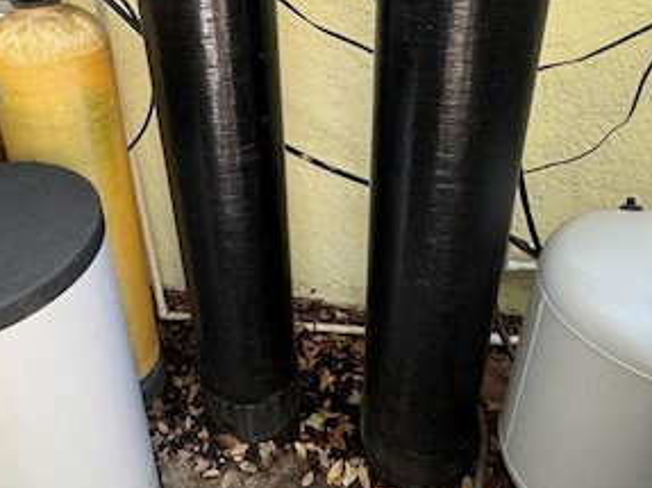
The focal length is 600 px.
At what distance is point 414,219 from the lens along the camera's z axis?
3.93ft

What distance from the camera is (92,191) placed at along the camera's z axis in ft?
3.60

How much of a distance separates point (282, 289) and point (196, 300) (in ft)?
0.70

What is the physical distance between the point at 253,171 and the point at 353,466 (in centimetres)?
84

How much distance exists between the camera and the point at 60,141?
4.23 feet

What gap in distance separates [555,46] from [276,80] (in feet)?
2.41

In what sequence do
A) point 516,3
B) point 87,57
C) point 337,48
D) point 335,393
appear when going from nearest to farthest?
point 516,3 < point 87,57 < point 337,48 < point 335,393

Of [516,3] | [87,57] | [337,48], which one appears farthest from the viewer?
[337,48]

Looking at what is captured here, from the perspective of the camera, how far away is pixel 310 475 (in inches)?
65.5

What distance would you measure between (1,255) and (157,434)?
94cm

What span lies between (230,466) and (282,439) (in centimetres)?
16

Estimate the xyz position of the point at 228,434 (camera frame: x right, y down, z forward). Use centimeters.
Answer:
(-28, 50, 173)

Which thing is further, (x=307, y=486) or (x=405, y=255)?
(x=307, y=486)

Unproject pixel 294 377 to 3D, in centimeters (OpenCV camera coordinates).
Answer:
(-10, 34, 170)

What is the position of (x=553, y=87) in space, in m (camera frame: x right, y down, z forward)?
(0.57, -0.42, 1.60)

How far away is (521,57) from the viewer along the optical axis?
1026 millimetres

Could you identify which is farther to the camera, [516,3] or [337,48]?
[337,48]

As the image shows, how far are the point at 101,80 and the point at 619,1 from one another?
123 cm

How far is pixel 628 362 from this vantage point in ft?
3.55

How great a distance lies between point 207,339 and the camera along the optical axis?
1538 millimetres

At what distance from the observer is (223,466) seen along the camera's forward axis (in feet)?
5.47

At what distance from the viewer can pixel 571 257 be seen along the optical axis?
1.17m

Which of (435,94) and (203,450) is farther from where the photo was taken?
(203,450)
